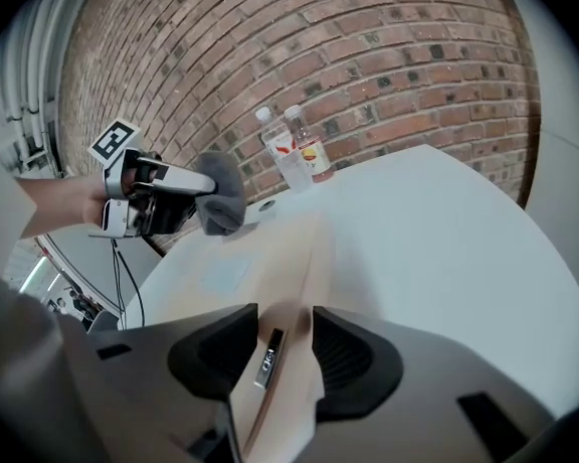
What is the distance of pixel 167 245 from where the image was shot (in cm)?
94.2

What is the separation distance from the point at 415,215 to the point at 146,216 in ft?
1.253

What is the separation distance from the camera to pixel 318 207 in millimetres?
310

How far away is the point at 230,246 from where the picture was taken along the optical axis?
0.191 metres

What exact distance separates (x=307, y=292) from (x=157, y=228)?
0.753 ft

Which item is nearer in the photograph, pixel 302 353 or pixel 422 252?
pixel 302 353

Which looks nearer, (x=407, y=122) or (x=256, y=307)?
(x=256, y=307)

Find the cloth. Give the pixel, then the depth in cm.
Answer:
(217,197), 18.1 cm

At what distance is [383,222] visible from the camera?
0.200 metres

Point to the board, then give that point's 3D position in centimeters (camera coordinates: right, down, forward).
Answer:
(251, 262), at (-3.8, 3.1, 15.0)

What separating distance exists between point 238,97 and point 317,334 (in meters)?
0.533

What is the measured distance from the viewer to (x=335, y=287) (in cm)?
16.9

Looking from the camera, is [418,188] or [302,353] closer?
[302,353]

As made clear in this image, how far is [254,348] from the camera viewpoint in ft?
0.321

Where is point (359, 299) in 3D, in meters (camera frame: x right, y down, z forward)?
(0.074, 0.071, 0.145)

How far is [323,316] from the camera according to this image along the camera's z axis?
9.0 cm

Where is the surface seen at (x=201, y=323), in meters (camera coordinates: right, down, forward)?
(-0.047, 0.050, 0.067)

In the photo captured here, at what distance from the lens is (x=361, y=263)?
175 mm

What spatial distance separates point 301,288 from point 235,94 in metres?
0.506
